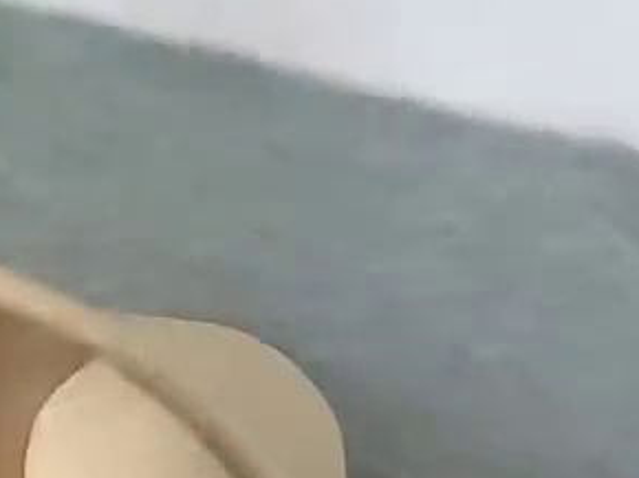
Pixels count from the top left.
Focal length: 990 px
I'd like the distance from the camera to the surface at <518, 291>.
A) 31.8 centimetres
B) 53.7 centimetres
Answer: B
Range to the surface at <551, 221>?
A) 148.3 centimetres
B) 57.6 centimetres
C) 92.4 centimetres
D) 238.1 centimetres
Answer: B
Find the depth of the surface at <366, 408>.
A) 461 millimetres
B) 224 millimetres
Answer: A
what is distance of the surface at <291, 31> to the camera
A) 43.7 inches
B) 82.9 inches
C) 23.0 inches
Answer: C
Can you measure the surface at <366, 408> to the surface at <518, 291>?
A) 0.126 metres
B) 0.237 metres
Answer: A
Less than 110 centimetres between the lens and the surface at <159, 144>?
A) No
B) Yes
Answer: B
